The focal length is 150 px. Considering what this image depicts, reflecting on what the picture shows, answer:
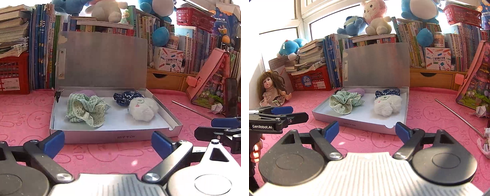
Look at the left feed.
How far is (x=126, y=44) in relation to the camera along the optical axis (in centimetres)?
50.1

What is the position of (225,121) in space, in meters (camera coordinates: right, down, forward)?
(0.184, 0.040, 0.212)

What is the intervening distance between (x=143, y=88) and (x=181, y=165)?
45.6 cm

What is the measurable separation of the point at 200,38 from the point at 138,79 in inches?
16.32

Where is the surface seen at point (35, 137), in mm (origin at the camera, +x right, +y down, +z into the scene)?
(-173, 83, 265)

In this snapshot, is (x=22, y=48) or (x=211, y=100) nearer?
(x=22, y=48)

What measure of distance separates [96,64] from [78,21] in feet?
0.54

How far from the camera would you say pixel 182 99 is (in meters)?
0.59

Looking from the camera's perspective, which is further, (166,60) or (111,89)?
(166,60)

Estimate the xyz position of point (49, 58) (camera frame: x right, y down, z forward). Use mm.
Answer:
(-232, -131, 445)

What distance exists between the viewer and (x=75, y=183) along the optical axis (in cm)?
5.4

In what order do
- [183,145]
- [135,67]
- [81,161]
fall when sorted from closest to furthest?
[183,145] < [81,161] < [135,67]

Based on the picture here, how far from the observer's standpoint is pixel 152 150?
292mm

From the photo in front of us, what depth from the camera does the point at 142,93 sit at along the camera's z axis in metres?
0.53

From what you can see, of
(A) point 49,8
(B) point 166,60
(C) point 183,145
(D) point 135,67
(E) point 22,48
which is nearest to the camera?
(C) point 183,145

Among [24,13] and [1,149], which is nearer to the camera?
[1,149]

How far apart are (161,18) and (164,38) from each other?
128mm

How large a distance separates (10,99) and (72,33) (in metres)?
0.30

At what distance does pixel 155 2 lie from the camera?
514mm

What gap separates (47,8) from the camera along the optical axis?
0.36 m

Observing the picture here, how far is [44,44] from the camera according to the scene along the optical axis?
0.41 m

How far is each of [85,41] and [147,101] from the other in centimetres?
27.9

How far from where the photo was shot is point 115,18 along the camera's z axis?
1.616 ft
